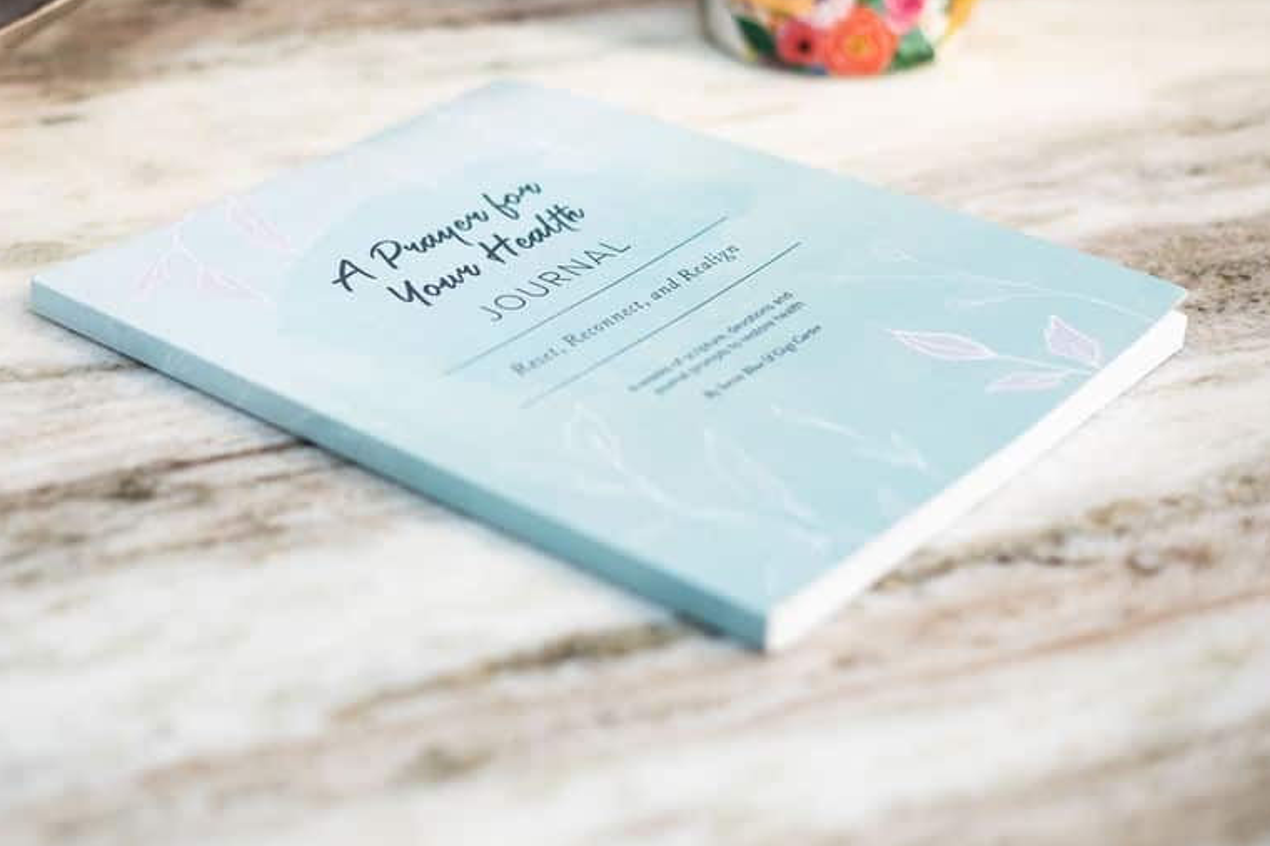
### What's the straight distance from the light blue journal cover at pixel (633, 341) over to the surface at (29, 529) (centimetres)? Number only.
15.5

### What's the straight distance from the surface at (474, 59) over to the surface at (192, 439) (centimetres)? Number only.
23.7

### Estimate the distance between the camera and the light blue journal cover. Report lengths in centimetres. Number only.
67.5

